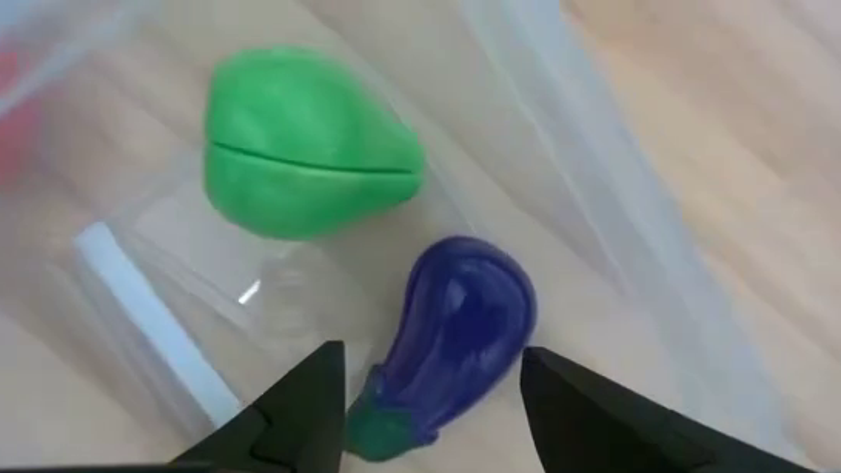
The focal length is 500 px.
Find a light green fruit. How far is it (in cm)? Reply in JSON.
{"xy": [310, 139], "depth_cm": 12.2}
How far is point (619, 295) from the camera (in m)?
0.17
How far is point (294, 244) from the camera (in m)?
0.17
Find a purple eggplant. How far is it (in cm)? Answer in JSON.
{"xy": [456, 347], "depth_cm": 13.4}
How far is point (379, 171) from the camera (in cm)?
13.5
